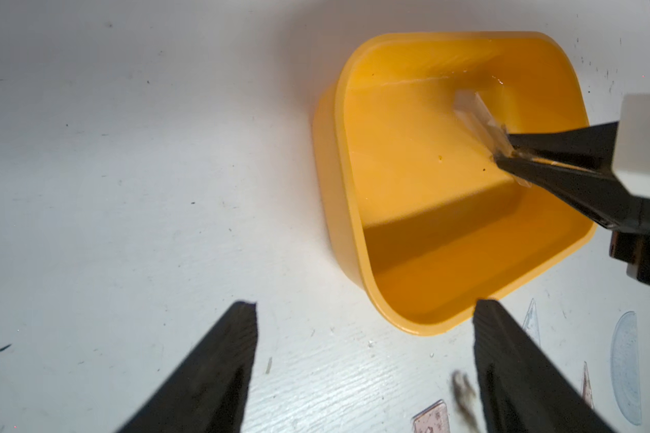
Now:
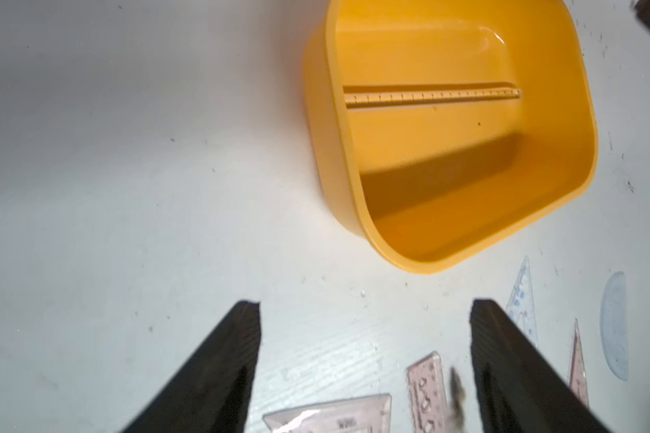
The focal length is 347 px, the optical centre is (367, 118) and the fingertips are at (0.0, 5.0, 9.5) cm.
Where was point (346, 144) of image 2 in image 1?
[350, 200]
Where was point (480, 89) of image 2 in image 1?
[485, 135]
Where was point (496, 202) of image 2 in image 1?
[500, 253]
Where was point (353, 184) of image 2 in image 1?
[356, 240]
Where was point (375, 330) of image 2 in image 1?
[382, 380]
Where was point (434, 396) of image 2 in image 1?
out of view
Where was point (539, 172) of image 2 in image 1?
[548, 215]
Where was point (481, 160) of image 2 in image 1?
[487, 203]
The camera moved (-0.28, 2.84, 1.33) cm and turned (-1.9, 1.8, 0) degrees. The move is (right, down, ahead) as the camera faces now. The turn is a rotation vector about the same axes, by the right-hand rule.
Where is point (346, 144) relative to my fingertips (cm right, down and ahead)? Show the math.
Same point in image 1: (350, 200)
Lens distortion: small, but non-square pixels can throw off triangulation
Depth ≈ 16.8 cm
Right of the camera = (x − centre x) × depth / focal length = (346 − 367) × 16.8 / 347 = -1.0 cm
Down from the camera = (y − centre y) × depth / focal length = (144 − 118) × 16.8 / 347 = 1.3 cm
Offset = (right, down, depth) − fingertips = (-1.0, 1.3, 16.8) − (0.0, 5.0, 9.5) = (-1.0, -3.7, 7.3) cm
Would the fingertips close on that exact spot? no
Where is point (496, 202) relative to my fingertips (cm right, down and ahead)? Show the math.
Same point in image 1: (500, 253)
Lens distortion: small, but non-square pixels can throw off triangulation
Depth ≈ 26.2 cm
Right of the camera ≈ 9.8 cm
Down from the camera ≈ 6.0 cm
Offset = (right, down, depth) − fingertips = (9.8, 6.0, 26.2) − (0.0, 5.0, 9.5) = (9.8, 1.0, 16.7) cm
Would the fingertips close on that exact spot? no
